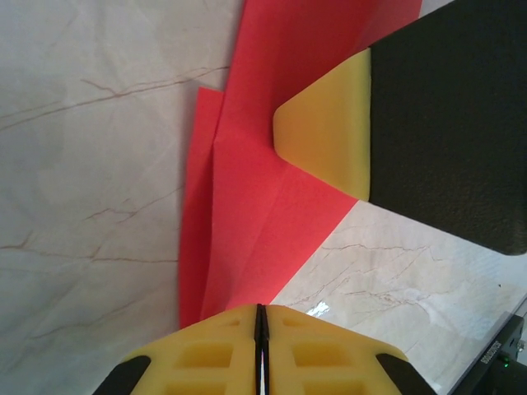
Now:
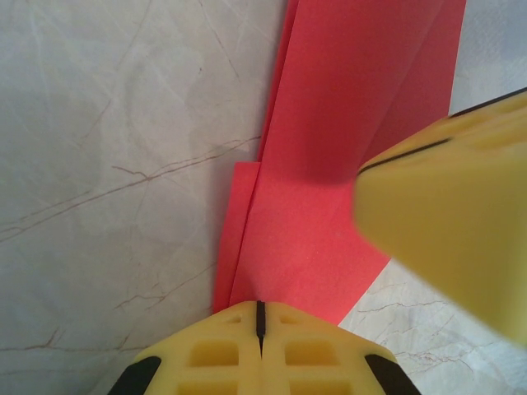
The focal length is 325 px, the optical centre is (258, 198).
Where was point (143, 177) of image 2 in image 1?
[112, 93]
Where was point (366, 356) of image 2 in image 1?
on the gripper
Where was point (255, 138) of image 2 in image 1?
[223, 68]
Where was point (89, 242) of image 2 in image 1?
[60, 151]
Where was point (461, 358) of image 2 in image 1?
[418, 302]
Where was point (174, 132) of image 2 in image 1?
[143, 52]
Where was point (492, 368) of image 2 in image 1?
[446, 314]
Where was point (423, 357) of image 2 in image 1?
[383, 298]
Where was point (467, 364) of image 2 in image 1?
[423, 309]
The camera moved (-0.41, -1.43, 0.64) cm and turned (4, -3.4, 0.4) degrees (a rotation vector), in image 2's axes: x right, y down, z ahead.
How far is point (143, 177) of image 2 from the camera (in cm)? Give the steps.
Match in image 1: (112, 93)
Lens distortion: small
With the camera's turn undone = (112, 93) rotated by (-4, 3.4, -0.4) degrees = (137, 121)
Parallax in y = 121 - 177 = -56 px
Pixels from centre = 121 - 198 = -77 px
Depth = (focal length * move down - pixels from centre * move ahead) / parallax = (325 * (-1.43) - (-77) * 0.64) / (-56) = (-464.75 - (-49.28)) / (-56) = -415.47 / (-56) = 7.4 cm
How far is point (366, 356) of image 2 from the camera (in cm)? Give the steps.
Match in image 1: it moves with the camera, so can't triangulate
Estimated depth ≈ 6.1 cm
